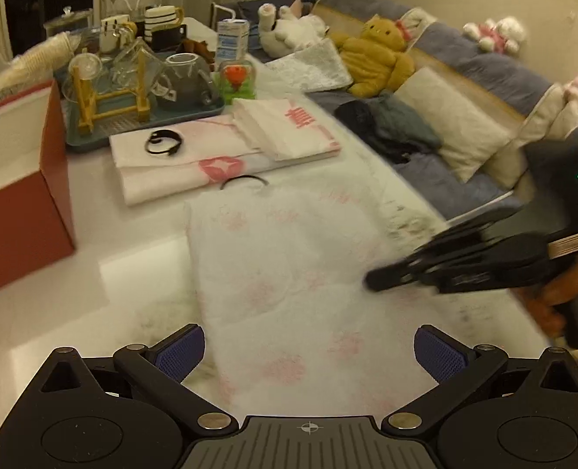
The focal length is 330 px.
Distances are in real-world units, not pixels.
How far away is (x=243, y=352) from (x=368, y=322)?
4.38 inches

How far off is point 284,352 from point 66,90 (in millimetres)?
476

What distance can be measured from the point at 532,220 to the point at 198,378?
0.907 feet

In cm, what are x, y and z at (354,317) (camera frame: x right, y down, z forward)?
(5.7, 7.3, 27.5)

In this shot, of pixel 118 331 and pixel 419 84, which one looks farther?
pixel 419 84

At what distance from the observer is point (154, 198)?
33.1cm

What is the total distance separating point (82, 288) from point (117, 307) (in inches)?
1.75

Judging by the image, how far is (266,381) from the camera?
228 mm

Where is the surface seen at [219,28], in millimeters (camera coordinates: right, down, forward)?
(-138, -393, 523)

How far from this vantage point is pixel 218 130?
42.7cm

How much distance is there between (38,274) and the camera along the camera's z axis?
0.252m

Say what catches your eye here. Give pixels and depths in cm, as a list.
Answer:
- thin white shopping bag (275, 261): 30.4 cm

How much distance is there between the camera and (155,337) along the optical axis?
23.8 cm

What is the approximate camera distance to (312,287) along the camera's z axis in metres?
0.291

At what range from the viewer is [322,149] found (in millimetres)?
415

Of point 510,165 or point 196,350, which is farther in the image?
point 510,165

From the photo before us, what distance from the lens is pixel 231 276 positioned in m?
0.286
